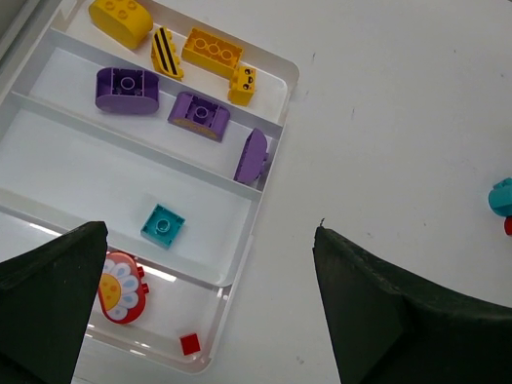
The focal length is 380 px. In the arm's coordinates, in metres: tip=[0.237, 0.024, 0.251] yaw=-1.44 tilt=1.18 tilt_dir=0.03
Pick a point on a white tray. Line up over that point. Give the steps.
White tray: pixel (51, 163)
Spot straight below the gripper: (162, 274)
Gap right in the image ≈ -0.115 m
Gap up in the image ≈ 0.105 m
Image right, in the arm's axes = (cos(yaw), sin(yaw)) = (cos(-1.44), sin(-1.44)) = (0.130, -0.991)
Image up, in the arm's axes = (-sin(yaw), cos(yaw)) = (0.991, 0.130)
Move = gap right × image right + gap up × image up = -0.115 × (0.130, -0.991) + 0.105 × (0.991, 0.130) = (0.089, 0.128) m
Goal = tip + move = (0.237, 0.024) + (0.089, 0.128) = (0.326, 0.152) m
Length of the move = √(0.089² + 0.128²) = 0.156 m
Lined up already (within 0.02 m)? 0.156 ≥ 0.02, so no
